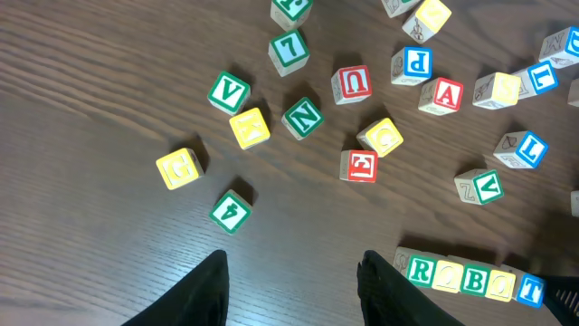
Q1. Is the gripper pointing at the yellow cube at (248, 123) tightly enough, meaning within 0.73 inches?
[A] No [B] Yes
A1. A

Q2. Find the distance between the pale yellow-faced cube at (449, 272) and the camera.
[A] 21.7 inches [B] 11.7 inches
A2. B

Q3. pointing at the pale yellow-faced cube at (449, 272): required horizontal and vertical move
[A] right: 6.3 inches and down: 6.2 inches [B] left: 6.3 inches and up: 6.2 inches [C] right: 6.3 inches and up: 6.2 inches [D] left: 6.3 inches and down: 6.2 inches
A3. A

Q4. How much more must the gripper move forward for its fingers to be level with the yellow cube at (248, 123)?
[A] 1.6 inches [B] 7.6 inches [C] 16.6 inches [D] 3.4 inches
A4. B

